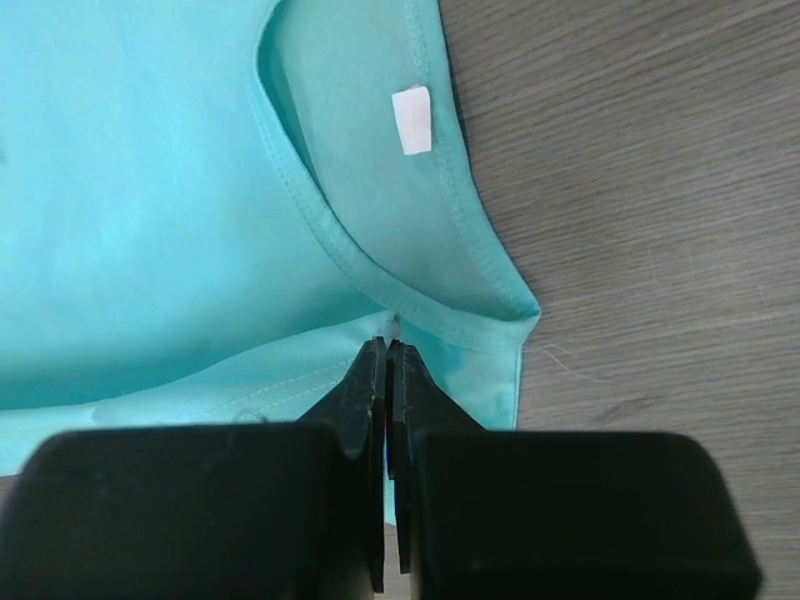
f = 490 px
Side to side, the width of the small white label at (413, 103) is about 14 mm.
The vector from the teal cloth at (220, 219) to the small white label at (413, 103) has a length of 114 mm.
Lengthwise, the small white label at (413, 103) comes in at around 26 mm.
The depth at the teal cloth at (220, 219) is 246 mm.
